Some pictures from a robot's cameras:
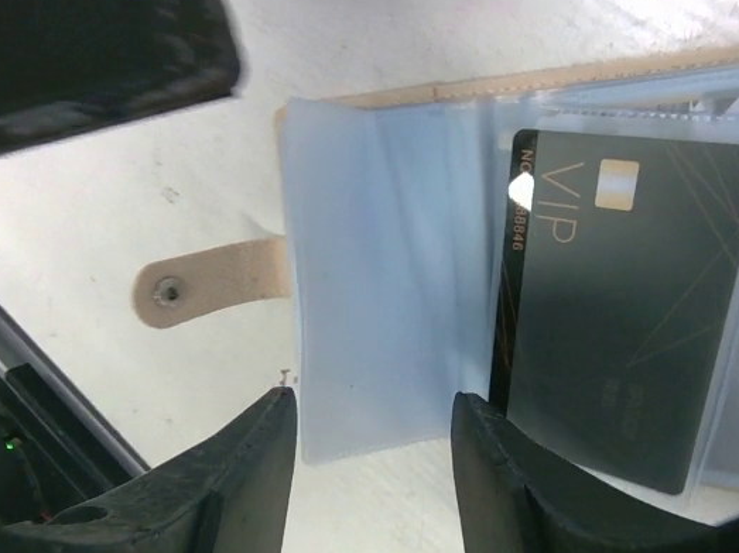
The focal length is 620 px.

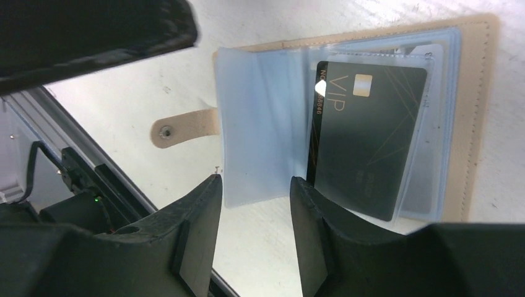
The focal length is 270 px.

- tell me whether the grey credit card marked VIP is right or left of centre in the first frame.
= right
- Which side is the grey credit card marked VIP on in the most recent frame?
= right
